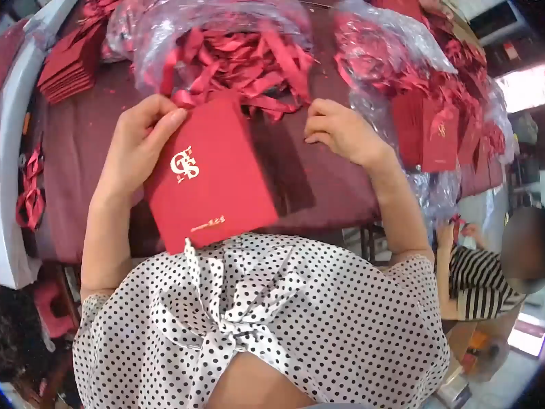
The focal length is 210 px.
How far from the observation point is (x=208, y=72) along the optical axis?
0.766ft

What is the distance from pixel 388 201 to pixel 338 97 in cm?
23.7

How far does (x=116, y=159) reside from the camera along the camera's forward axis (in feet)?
0.49

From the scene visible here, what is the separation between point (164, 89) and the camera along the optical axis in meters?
0.21

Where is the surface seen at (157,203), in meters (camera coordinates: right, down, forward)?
(-0.128, -0.001, 0.208)

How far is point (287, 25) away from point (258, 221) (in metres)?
0.27

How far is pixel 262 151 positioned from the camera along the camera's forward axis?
31.0 cm

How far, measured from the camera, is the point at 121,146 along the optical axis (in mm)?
149

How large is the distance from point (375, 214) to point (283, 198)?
0.593 ft

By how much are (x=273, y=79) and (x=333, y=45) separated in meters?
0.20

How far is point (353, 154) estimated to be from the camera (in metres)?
0.26

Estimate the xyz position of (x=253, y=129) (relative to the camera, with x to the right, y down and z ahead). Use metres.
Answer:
(-0.029, -0.115, 0.307)

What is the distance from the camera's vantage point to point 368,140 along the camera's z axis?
245 millimetres

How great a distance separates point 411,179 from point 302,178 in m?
0.26

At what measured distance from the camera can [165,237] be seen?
221 mm

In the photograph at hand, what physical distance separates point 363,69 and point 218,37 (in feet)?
0.95

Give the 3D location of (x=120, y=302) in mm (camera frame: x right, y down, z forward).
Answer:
(-151, 100, 151)

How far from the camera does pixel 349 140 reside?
0.25 metres
